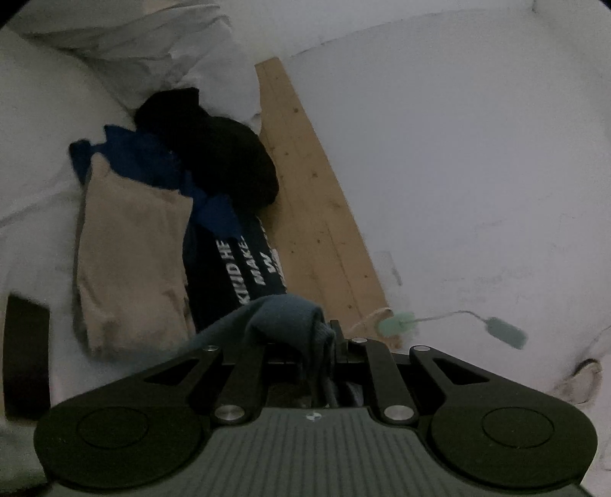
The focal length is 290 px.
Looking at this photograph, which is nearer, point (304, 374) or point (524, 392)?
point (524, 392)

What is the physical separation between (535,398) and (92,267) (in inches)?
18.24

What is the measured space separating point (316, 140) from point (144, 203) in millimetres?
785

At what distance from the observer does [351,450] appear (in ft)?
0.16

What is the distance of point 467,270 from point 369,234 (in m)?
0.35

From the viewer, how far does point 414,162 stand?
0.94 m

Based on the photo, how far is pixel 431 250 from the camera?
2.834 ft

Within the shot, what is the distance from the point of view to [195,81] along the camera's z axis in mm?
603

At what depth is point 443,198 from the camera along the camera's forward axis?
0.89 metres

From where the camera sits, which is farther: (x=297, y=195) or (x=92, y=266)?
(x=297, y=195)

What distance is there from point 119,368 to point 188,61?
71.7 centimetres

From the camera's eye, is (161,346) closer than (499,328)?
Yes

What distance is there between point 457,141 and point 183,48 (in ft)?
3.16

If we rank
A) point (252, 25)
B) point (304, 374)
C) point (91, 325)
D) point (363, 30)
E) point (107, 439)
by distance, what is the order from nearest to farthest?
1. point (107, 439)
2. point (304, 374)
3. point (91, 325)
4. point (252, 25)
5. point (363, 30)

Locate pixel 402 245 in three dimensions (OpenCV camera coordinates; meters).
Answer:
(0.275, -0.061, 0.895)

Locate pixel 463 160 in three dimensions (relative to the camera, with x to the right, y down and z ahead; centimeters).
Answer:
(53.1, -37.6, 89.3)

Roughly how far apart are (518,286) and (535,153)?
1.805ft

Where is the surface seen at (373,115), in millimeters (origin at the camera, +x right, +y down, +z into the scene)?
(227, -604, 1038)

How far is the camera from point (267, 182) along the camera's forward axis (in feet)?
2.74

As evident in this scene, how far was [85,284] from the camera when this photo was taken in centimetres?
29.6

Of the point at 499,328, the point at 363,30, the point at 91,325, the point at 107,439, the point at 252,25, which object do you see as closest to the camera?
the point at 107,439

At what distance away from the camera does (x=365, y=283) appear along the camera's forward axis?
34.12 inches

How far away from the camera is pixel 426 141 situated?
0.95 m
